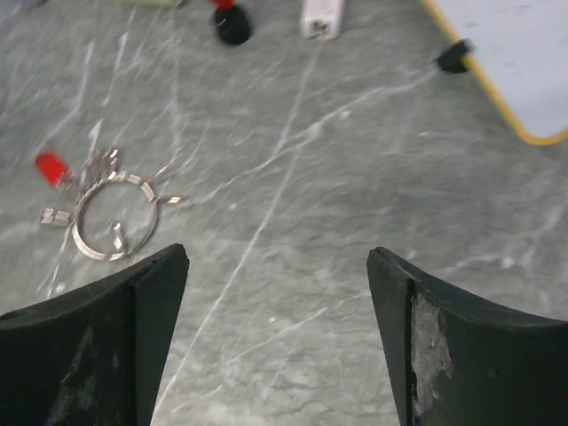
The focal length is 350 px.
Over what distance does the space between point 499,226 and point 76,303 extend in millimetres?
314

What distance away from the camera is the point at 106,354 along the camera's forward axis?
8.6 cm

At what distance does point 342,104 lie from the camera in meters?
0.347

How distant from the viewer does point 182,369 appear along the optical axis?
11.40 inches

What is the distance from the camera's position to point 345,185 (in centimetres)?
32.2

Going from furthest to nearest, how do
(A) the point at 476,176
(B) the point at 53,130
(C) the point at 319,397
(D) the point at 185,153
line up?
(B) the point at 53,130 > (D) the point at 185,153 > (A) the point at 476,176 > (C) the point at 319,397

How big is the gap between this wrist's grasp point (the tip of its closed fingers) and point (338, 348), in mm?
169

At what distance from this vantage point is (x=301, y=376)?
0.279 meters

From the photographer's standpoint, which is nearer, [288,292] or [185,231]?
[288,292]

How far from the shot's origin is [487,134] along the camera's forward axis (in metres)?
0.322

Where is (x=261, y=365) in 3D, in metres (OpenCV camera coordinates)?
(-0.024, 0.126, 0.284)

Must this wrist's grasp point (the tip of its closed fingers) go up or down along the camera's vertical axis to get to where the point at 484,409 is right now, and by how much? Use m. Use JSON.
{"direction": "down", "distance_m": 0.022}

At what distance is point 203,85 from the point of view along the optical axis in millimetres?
371

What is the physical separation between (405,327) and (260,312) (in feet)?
0.687

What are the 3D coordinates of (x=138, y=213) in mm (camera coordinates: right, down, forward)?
(-147, 3, 335)

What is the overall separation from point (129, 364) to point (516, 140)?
13.86 inches

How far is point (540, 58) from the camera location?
288 mm

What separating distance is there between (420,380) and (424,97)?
308 mm

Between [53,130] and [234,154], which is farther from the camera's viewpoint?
[53,130]

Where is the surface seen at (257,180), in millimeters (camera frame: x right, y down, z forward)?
(-31, -28, 332)

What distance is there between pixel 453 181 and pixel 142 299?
11.26 inches

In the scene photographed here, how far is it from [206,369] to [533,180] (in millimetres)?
326

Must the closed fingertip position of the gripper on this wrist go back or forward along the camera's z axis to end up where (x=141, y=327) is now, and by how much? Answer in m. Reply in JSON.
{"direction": "back", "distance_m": 0.044}

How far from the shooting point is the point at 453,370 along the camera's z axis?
73mm

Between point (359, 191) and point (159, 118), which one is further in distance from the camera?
point (159, 118)

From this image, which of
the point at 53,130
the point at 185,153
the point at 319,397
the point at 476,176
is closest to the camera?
the point at 319,397

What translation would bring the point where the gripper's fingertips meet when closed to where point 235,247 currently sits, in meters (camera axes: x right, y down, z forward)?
(-0.047, 0.016, 0.166)
